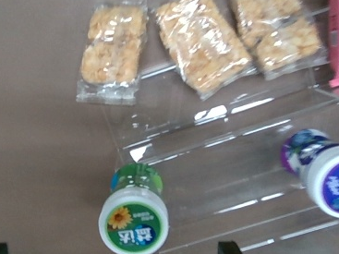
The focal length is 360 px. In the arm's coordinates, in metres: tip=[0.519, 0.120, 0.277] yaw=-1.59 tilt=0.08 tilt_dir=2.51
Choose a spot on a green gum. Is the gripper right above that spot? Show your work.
Green gum: at (136, 210)
Where the gripper would land: (142, 122)
Error right in the picture: about 0.002 m
Error up in the picture: about -0.038 m
Picture right, in the arm's axes = (cos(yaw), sin(yaw)) = (cos(-1.59), sin(-1.59)) = (-0.019, -1.000)
Picture up, in the arm's axes = (-sin(yaw), cos(yaw)) = (1.000, -0.019)
Move = error right * picture right + error up * picture up = 0.002 * (-0.019, -1.000) + (-0.038) * (1.000, -0.019) = (-0.038, -0.001) m
New position = tip + move = (0.519, 0.120) + (-0.038, -0.001) = (0.481, 0.119) m
Length of the move = sqrt((-0.038)^2 + (-0.001)^2) = 0.038 m
Lined up (within 0.02 m)? 0.038 >= 0.02, so no
